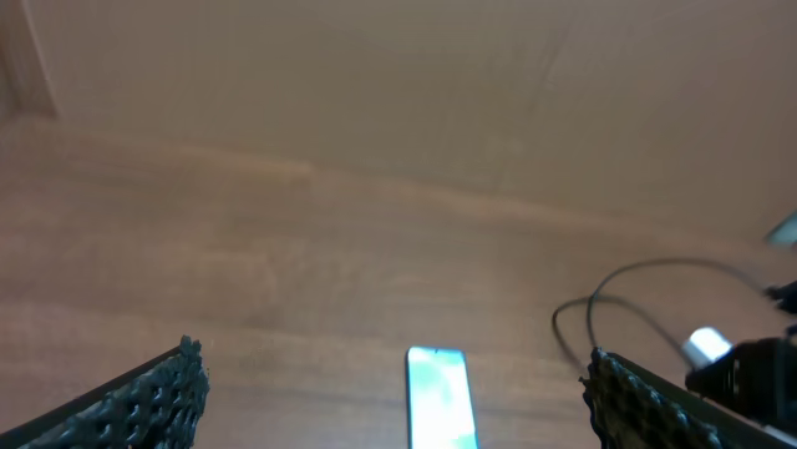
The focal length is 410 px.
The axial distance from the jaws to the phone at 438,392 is 26.7 centimeters.
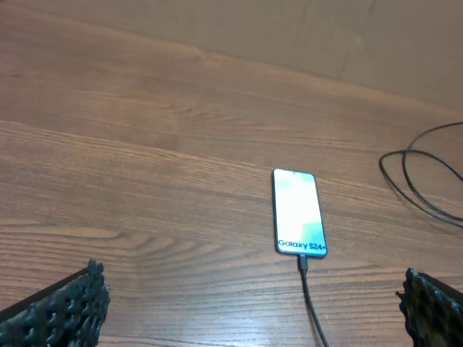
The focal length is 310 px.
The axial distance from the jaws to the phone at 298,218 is 32.5 centimeters.
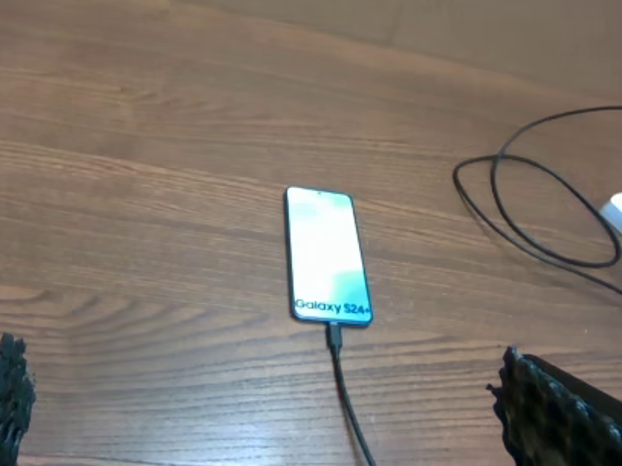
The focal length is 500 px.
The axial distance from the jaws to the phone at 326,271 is 32.0 centimeters.
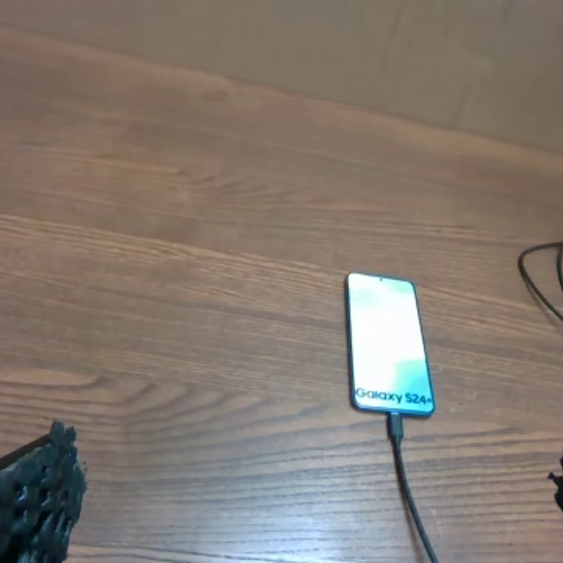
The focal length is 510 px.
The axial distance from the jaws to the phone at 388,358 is 31.9 centimeters.
